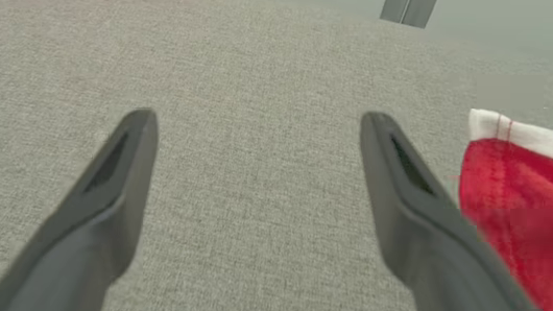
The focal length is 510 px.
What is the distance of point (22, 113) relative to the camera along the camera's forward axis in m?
0.266

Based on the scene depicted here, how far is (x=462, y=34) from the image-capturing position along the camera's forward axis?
0.777m

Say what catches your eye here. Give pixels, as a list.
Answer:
- garment [545,232]

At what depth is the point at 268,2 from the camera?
17.50 inches

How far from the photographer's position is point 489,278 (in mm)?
75

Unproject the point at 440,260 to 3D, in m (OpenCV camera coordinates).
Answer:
(0.024, 0.015, 0.079)

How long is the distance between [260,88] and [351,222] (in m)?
0.112

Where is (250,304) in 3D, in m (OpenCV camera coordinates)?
(-0.011, 0.060, 0.214)

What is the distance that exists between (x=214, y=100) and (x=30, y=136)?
104 mm

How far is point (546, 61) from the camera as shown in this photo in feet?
1.482

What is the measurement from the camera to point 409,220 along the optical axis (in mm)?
85

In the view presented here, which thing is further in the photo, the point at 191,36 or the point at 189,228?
the point at 191,36

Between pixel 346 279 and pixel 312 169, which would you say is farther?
pixel 312 169

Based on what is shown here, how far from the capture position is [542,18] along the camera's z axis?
0.747 m

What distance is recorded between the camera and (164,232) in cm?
22.8

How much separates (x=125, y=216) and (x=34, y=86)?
23.8 centimetres

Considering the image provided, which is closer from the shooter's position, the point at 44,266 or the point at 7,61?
the point at 44,266

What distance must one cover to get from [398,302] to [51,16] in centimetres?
29.6
